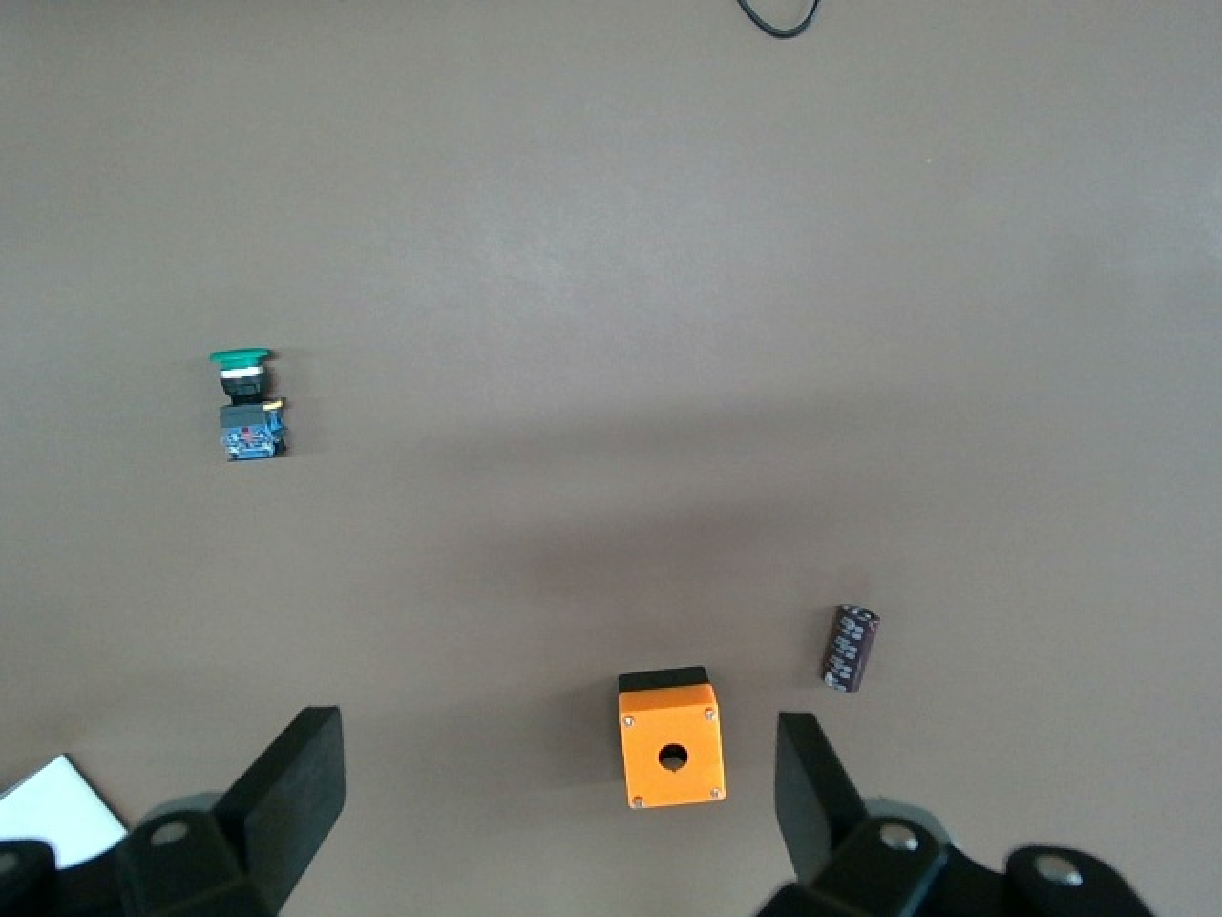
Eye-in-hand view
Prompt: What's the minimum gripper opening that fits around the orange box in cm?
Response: ~7.2 cm.

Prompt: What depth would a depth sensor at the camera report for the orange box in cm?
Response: ~53.8 cm.

